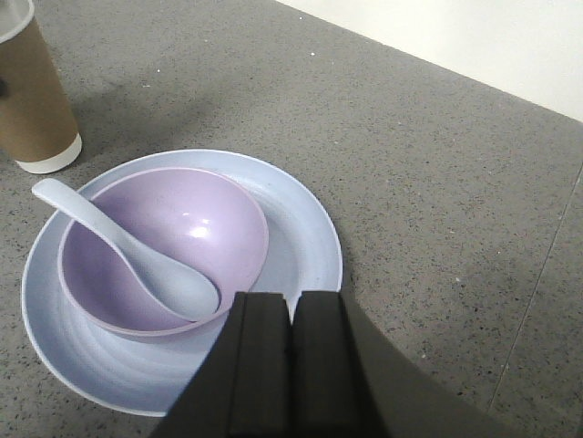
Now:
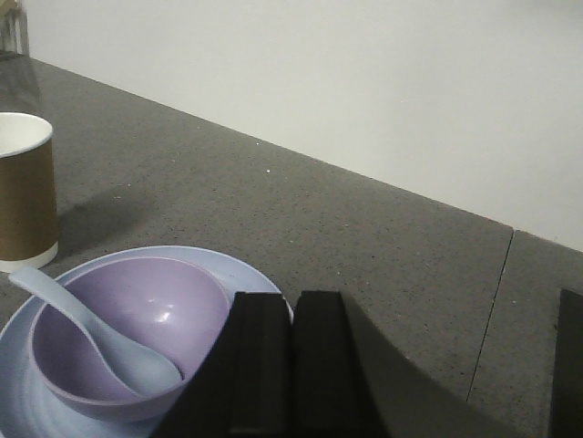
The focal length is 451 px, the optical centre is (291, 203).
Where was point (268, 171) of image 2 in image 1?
[312, 54]
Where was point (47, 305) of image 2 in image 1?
[75, 221]
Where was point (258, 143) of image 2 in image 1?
[301, 18]
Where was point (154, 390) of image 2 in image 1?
[191, 306]
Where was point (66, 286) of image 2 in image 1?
[93, 201]
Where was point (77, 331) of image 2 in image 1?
[108, 249]
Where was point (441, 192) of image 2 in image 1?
[514, 83]
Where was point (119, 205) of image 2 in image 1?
[149, 96]
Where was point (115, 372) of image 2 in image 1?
[150, 289]
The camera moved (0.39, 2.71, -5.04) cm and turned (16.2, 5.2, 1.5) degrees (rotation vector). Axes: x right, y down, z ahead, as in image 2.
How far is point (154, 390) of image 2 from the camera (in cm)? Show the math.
Same point in image 1: (191, 306)
Lens distortion: small
Without the rotation = (191, 306) rotated by (-16.2, -5.2, -1.5) degrees = (137, 463)
Shift in y = 463 − 390 = 73 px
Pixels from centre = 463 − 203 = 260 px
Depth = (focal length × move down − pixels from centre × move ahead) ÷ shift = (451 × 2.71 − 260 × (-5.04)) ÷ 73 = (1222.21 − (-1310.4)) ÷ 73 = 2532.61 ÷ 73 = 34.7 cm
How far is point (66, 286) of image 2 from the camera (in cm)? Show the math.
Same point in image 1: (93, 201)
Lens distortion: small
Without the rotation = (93, 201) rotated by (-16.2, -5.2, -1.5) degrees = (34, 341)
Shift in y = 341 − 286 = 55 px
Pixels from centre = 341 − 203 = 138 px
Depth = (focal length × move down − pixels from centre × move ahead) ÷ shift = (451 × 2.71 − 138 × (-5.04)) ÷ 55 = (1222.21 − (-695.52)) ÷ 55 = 1917.73 ÷ 55 = 34.9 cm
